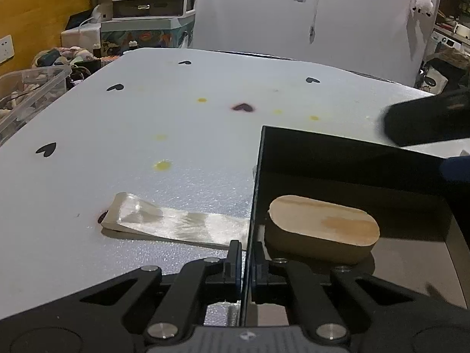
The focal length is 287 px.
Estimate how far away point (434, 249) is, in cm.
22.3
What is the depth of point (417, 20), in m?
1.025
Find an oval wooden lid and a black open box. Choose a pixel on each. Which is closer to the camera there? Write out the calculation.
Oval wooden lid: pixel (322, 229), depth ~ 20.2 cm
Black open box: pixel (370, 148), depth ~ 22.2 cm
Depths: 20.2 < 22.2
Answer: oval wooden lid
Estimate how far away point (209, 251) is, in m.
0.209
